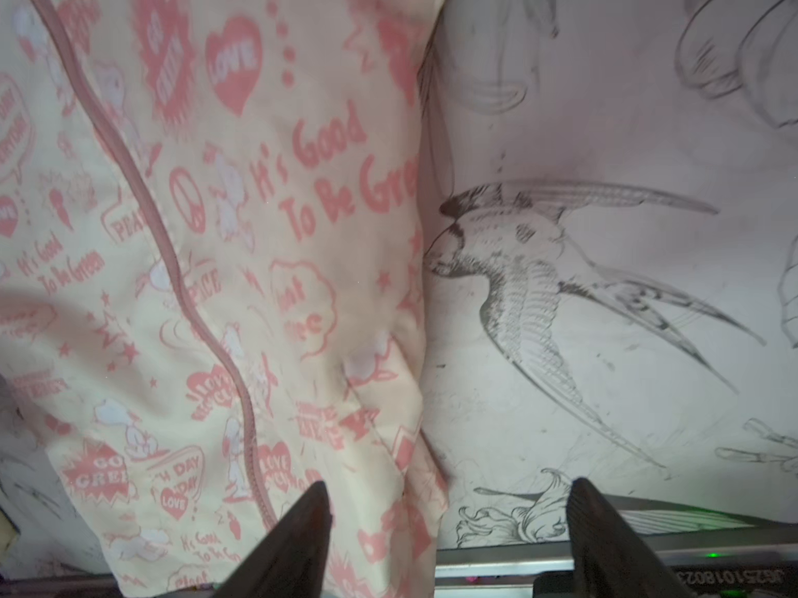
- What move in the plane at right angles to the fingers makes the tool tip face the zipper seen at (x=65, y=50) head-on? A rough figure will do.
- Left: 21 cm and up: 12 cm
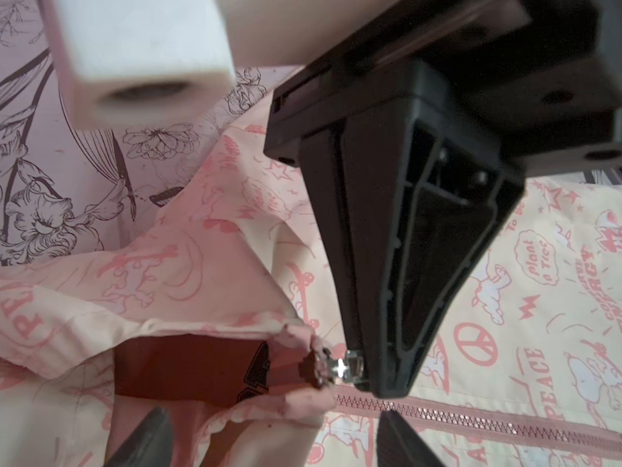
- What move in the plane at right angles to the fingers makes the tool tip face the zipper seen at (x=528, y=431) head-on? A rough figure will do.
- Right: 16 cm and down: 11 cm
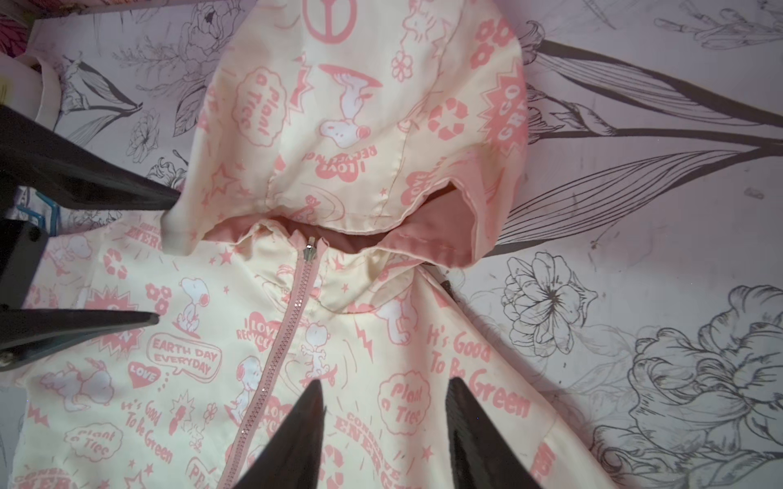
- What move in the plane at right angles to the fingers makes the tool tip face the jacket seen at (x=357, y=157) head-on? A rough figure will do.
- Left: 2 cm and up: 5 cm
